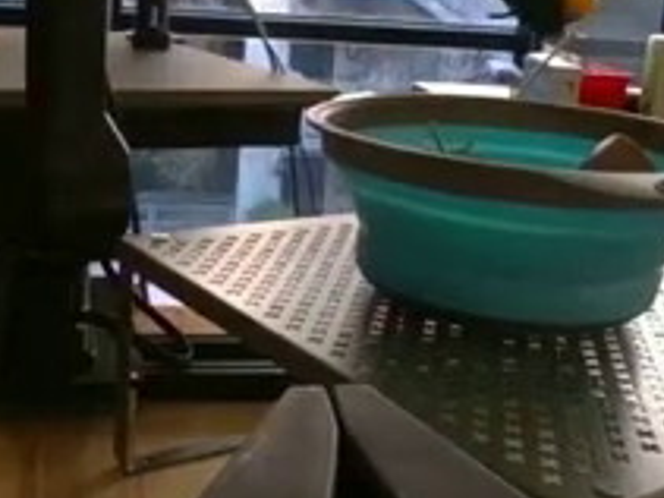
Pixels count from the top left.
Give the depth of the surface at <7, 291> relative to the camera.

64.8 centimeters from the camera.

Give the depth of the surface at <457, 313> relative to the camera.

45.2 centimeters from the camera.

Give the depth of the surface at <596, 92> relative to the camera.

227.7 centimeters from the camera.

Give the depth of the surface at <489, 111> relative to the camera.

57.6 centimeters from the camera.

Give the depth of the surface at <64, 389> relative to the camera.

64.2 centimeters from the camera.

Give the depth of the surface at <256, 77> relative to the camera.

117.1 centimeters from the camera.

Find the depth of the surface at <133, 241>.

Looks like 53.4 centimeters.

